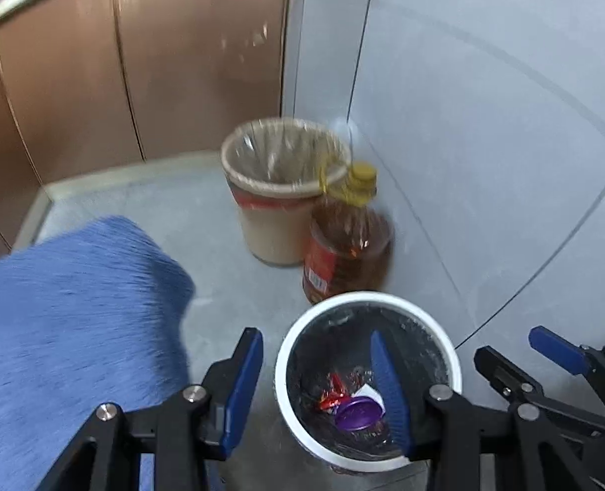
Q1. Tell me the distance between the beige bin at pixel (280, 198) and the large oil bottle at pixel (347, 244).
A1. Just about 149 millimeters.

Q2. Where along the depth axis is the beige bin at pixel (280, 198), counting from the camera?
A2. Maybe 560 millimeters.

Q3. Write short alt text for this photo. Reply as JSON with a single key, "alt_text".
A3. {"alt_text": "Black and blue gripper fingers near a lined trash bin on a tiled floor, with a large bottle and another bin in the corner behind it."}

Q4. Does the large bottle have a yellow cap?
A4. Yes, the bottle's cap is yellow.

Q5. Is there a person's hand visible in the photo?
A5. No, none is visible.

